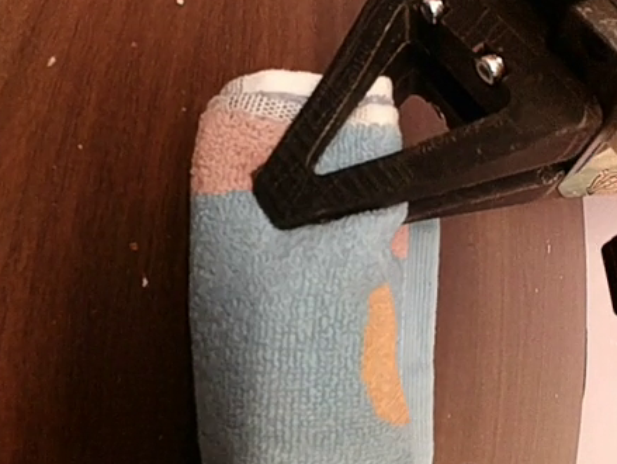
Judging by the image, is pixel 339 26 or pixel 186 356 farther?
pixel 339 26

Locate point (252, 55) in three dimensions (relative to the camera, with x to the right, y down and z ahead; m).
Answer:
(-0.019, -0.060, 0.154)

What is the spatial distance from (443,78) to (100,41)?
0.316 ft

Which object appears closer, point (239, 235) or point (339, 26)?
point (239, 235)

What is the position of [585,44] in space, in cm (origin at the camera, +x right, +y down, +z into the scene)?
(5.5, -3.8, 8.0)

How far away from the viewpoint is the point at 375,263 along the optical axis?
112 mm

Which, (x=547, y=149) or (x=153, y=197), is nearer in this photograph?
(x=547, y=149)

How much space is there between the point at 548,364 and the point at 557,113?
342 millimetres

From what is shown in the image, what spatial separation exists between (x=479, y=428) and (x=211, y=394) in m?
0.21

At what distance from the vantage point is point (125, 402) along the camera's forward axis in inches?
4.36

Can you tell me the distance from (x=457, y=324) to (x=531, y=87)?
0.554ft

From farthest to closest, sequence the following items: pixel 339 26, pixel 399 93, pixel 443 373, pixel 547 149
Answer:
1. pixel 443 373
2. pixel 339 26
3. pixel 399 93
4. pixel 547 149

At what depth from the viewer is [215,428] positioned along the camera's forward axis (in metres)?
0.11

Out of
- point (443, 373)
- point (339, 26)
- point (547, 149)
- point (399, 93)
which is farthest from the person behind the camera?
point (443, 373)

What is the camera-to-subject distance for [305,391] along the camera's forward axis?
4.03 inches

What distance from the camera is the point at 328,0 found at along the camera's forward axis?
0.614 feet

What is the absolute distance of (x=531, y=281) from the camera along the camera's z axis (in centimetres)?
33.3

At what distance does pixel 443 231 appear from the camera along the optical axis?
0.771ft

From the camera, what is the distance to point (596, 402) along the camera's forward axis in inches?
18.20

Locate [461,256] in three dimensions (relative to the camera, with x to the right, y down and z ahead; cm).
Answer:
(8.3, 1.3, 24.9)

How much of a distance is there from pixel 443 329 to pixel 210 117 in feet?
0.53

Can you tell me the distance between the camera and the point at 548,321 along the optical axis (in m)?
0.36

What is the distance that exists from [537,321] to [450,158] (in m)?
0.29
